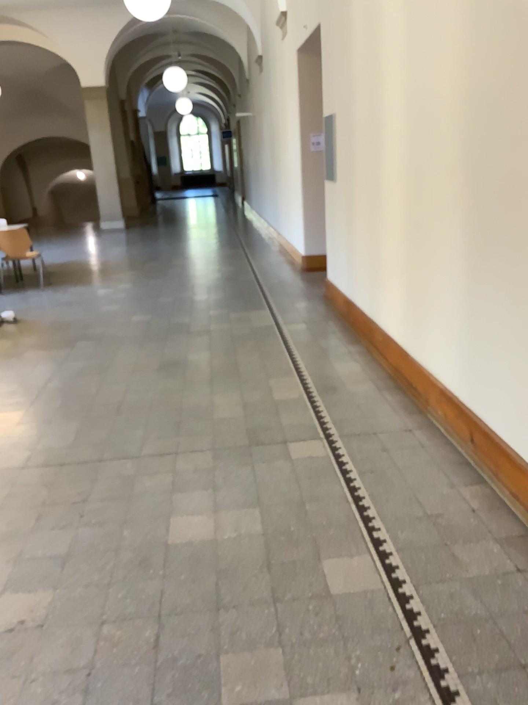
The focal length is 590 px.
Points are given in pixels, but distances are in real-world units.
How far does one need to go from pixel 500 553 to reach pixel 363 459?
0.88 metres

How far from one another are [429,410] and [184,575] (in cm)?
178

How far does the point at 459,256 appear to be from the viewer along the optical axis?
293cm

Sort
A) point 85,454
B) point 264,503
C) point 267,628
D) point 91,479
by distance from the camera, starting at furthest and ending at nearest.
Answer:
point 85,454, point 91,479, point 264,503, point 267,628

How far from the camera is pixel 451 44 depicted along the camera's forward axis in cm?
281

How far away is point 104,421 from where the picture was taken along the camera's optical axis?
11.9 feet

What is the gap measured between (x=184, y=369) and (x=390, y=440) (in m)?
1.85

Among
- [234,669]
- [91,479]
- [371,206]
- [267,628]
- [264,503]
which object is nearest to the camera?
[234,669]

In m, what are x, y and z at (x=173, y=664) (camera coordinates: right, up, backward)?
(-0.28, -1.00, -1.84)

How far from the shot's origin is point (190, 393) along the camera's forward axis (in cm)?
398

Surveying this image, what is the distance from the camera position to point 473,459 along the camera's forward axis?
2.86 m

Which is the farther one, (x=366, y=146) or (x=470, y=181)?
(x=366, y=146)

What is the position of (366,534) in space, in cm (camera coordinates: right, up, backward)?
(42, -77, -241)

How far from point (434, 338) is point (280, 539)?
1583 millimetres

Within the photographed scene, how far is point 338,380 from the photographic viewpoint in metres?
4.07

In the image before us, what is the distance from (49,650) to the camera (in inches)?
75.9

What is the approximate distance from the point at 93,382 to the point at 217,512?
6.53 ft

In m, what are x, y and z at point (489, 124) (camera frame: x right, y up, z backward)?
(0.97, 0.94, -2.51)

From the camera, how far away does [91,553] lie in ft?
7.86

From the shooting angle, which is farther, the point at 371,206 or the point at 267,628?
the point at 371,206

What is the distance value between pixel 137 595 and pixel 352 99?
13.3ft

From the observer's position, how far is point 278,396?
386cm

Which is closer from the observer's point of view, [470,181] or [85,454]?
[470,181]
